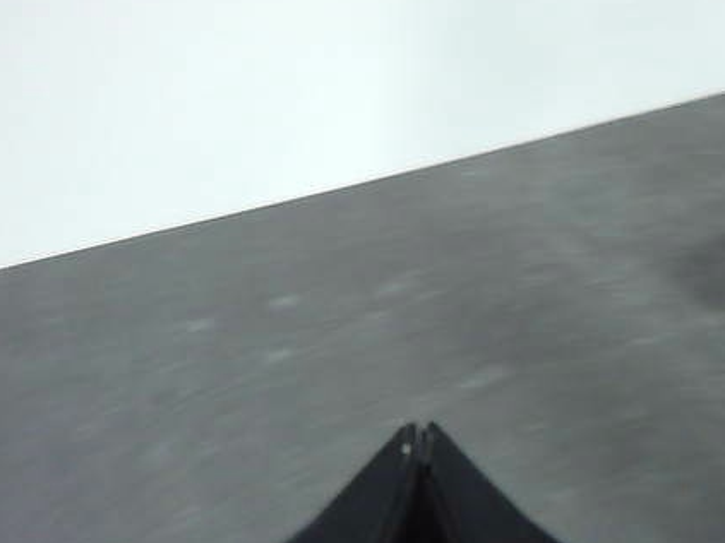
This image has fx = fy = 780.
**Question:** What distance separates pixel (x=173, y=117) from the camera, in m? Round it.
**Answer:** Around 0.70 metres

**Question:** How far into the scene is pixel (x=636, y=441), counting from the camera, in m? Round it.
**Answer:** Around 0.40 metres

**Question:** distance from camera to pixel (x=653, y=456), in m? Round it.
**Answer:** Around 0.39 metres

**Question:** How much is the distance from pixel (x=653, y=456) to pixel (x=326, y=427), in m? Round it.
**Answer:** Around 0.18 metres

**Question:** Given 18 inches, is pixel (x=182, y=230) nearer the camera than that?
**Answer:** Nope

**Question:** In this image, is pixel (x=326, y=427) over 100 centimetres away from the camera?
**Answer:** Nope

